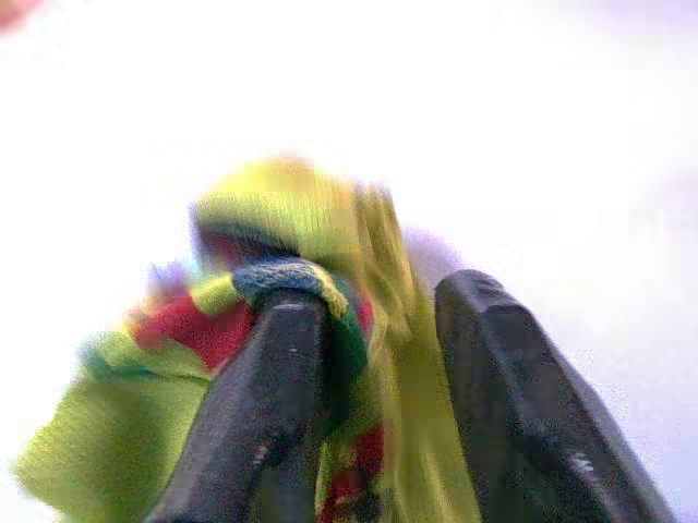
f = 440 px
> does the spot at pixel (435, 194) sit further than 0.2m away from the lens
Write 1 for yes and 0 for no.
1
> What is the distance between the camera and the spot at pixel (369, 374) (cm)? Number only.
8.7
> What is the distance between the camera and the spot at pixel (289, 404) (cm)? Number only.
6.0
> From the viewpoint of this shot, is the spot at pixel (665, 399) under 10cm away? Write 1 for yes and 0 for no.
0
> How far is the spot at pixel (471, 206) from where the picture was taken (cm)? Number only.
26.7
